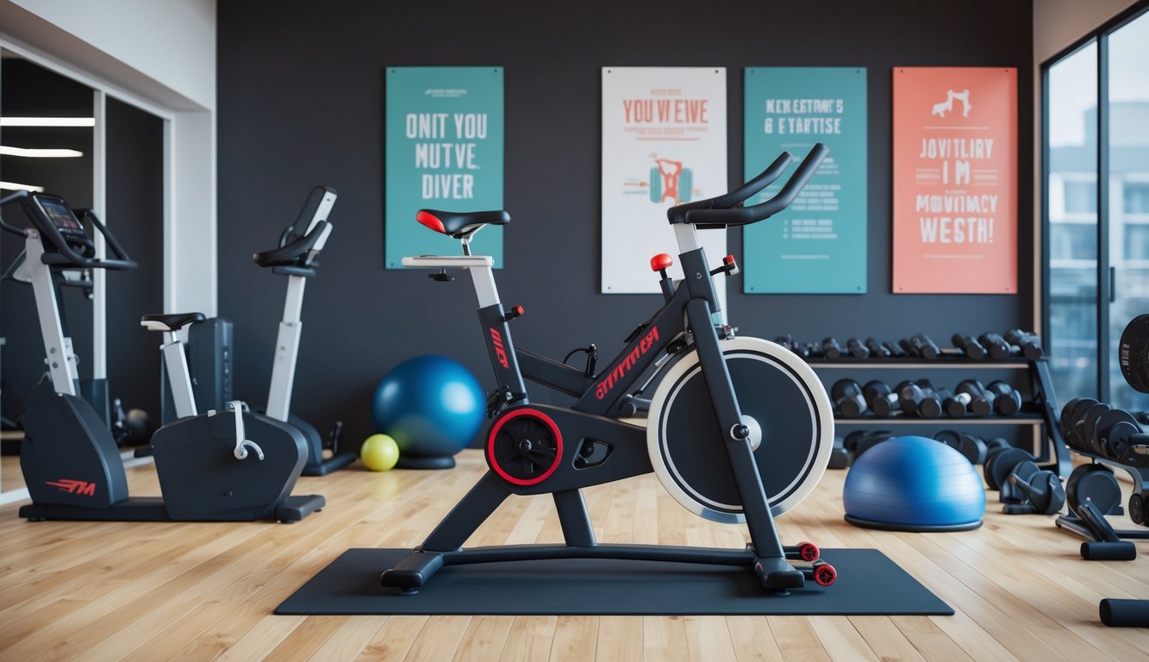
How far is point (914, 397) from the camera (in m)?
4.785
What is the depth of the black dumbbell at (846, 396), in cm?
485.2
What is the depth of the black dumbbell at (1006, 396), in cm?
474.2
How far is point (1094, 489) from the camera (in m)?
3.344
